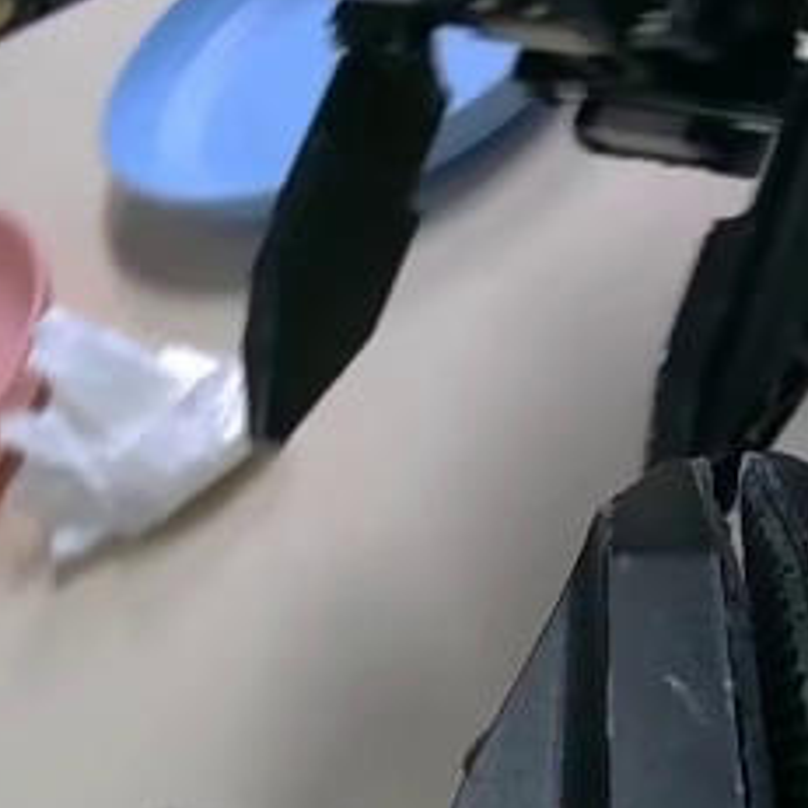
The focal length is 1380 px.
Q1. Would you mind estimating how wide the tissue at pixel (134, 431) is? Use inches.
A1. 2.4 in.

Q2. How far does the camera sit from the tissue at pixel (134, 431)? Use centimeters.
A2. 35.4 cm.

